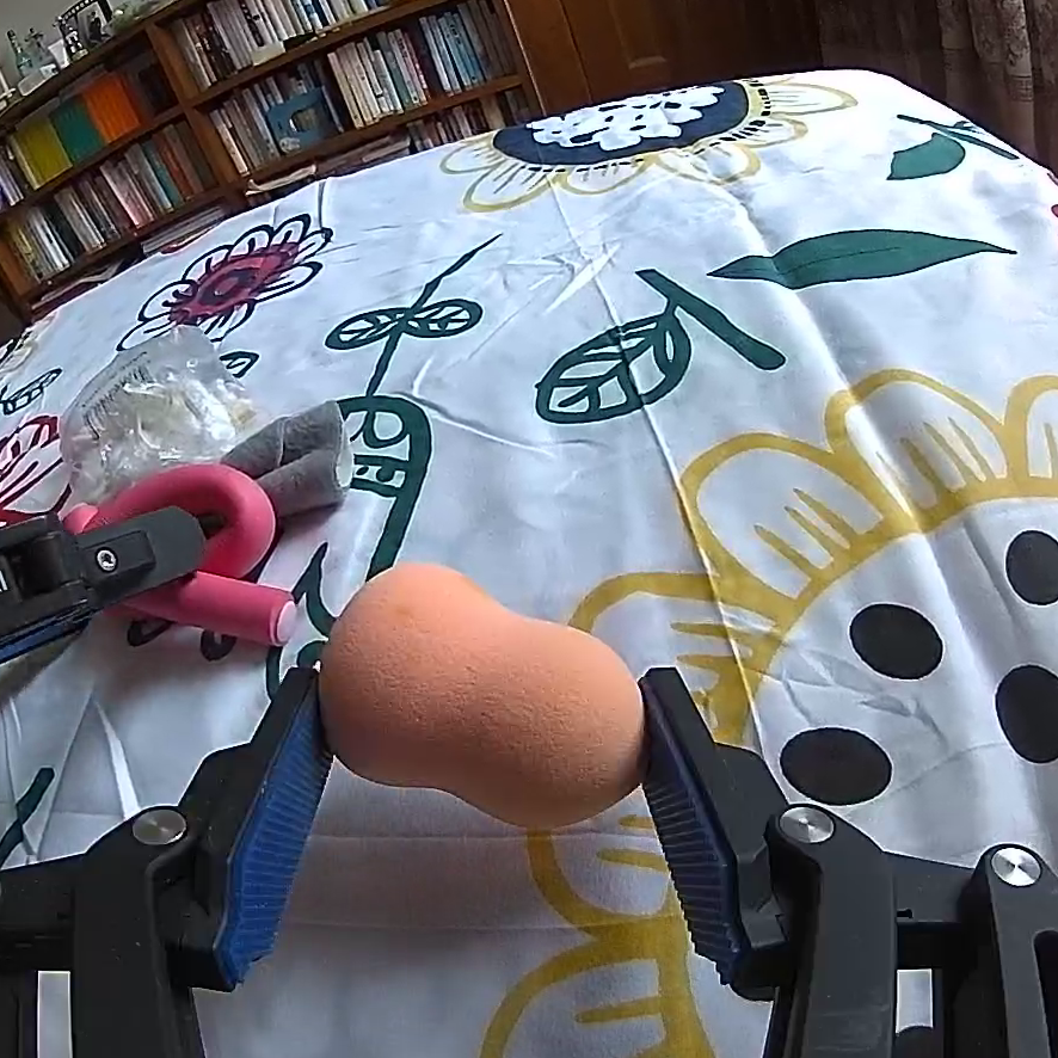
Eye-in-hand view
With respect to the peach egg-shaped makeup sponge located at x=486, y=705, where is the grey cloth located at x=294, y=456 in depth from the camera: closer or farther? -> Farther
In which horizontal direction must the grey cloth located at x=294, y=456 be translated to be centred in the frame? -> Right
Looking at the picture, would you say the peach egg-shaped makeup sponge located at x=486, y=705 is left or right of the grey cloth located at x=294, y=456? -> Right
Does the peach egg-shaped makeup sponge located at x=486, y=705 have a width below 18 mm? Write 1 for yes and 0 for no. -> 0
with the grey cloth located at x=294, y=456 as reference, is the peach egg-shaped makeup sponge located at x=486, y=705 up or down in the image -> Down
